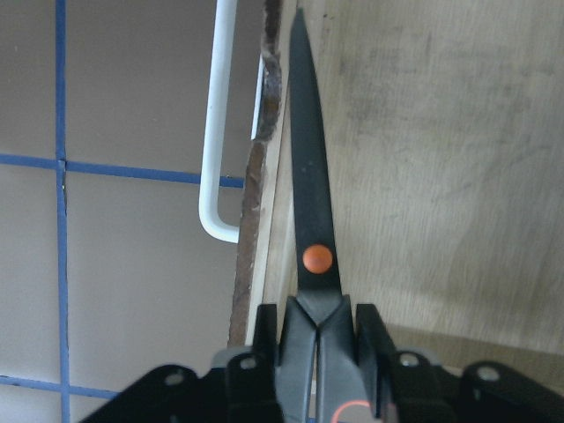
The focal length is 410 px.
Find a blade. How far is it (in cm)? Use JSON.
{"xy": [320, 297], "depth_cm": 14.3}
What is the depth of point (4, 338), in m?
0.43
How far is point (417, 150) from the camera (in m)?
0.24
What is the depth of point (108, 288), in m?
0.41
